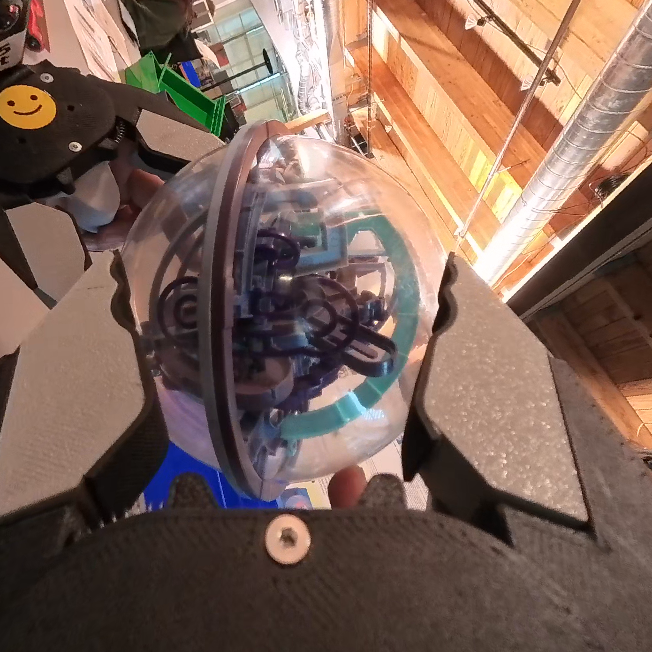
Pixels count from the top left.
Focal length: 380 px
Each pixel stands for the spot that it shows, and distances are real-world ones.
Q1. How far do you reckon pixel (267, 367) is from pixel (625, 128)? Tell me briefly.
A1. About 254.6 centimetres apart.

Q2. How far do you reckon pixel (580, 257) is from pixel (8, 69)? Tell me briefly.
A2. About 326.1 centimetres apart.

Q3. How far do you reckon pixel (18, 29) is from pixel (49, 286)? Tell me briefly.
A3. About 11.3 centimetres apart.

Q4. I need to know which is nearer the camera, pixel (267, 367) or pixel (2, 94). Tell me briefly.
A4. Pixel (267, 367) is in front.

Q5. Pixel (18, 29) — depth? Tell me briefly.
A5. About 13.4 centimetres from the camera.

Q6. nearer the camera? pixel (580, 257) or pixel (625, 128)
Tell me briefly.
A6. Pixel (625, 128) is closer.

